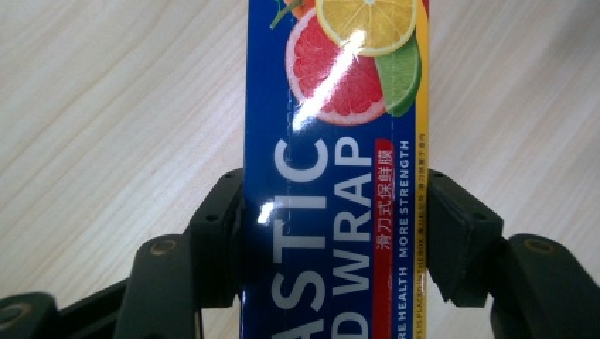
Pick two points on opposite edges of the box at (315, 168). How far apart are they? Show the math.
Physical span ≈ 5.1 cm
Edge pixels: (245, 168), (426, 170)
Apparent span = √((426 - 245)² + (170 - 168)²) = 181 px
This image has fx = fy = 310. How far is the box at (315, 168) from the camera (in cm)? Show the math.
Distance from the camera = focal length · physical span / apparent span = 310 · 5.1 / 181 = 8.7 cm
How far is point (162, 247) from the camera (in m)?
0.066
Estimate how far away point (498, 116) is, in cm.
20.9
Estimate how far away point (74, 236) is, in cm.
17.1
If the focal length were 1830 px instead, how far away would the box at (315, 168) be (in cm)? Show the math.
Distance from the camera = focal length · physical span / apparent span = 1830 · 5.1 / 181 = 51.6 cm
